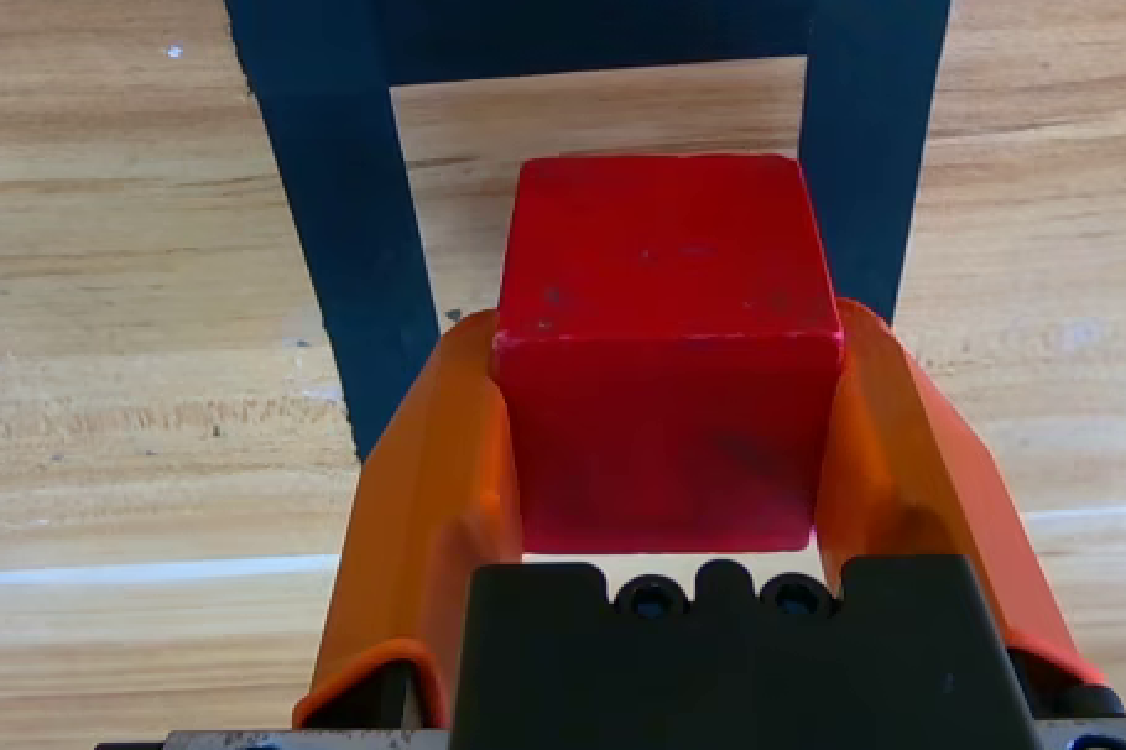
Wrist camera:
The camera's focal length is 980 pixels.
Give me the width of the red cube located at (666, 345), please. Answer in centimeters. Around 3.9 centimeters
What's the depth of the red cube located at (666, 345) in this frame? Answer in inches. Around 4.4 inches
